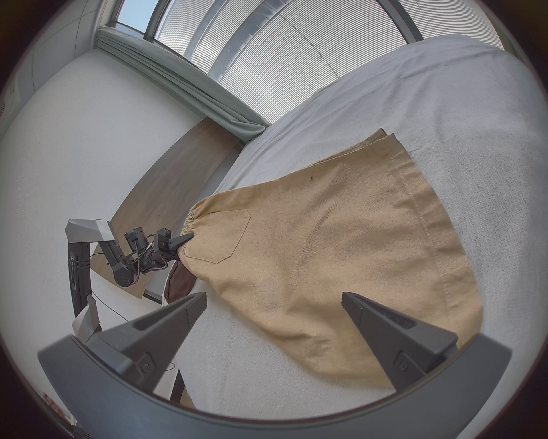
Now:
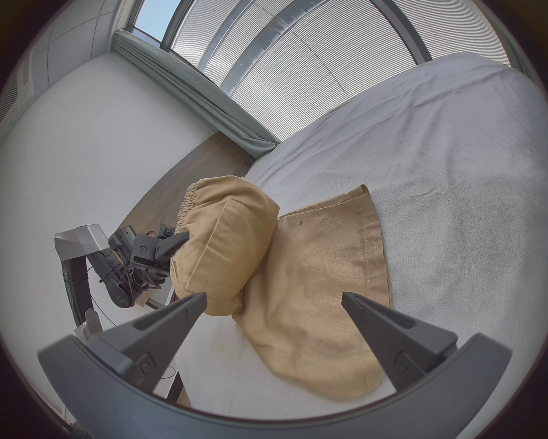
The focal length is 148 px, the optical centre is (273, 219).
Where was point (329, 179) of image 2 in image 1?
[317, 148]
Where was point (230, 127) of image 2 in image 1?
[219, 112]
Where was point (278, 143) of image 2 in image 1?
[268, 126]
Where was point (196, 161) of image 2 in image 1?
[185, 148]
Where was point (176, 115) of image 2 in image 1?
[163, 104]
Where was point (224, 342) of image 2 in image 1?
[215, 321]
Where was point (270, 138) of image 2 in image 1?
[260, 121]
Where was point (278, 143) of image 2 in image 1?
[268, 125]
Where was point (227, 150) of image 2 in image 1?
[217, 136]
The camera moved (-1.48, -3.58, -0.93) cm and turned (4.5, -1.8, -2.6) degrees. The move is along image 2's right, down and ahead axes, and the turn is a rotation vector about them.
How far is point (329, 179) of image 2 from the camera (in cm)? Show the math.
Match in image 1: (317, 148)
Lens distortion: too large to triangulate
Depth ≈ 32.1 cm
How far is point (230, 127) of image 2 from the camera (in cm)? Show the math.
Match in image 1: (219, 112)
Lens distortion: too large to triangulate
Depth ≈ 111.4 cm
